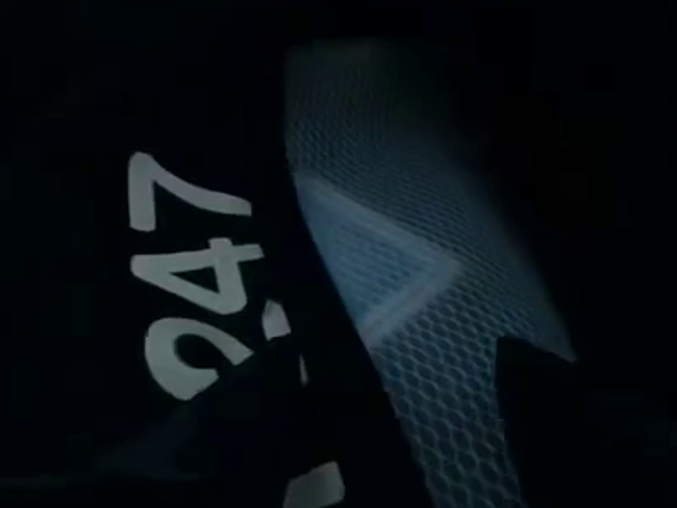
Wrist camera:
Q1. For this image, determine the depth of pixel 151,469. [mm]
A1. 57 mm

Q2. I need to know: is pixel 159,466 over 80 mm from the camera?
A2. No

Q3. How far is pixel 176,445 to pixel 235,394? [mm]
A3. 16 mm

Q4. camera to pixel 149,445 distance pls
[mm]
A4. 63 mm

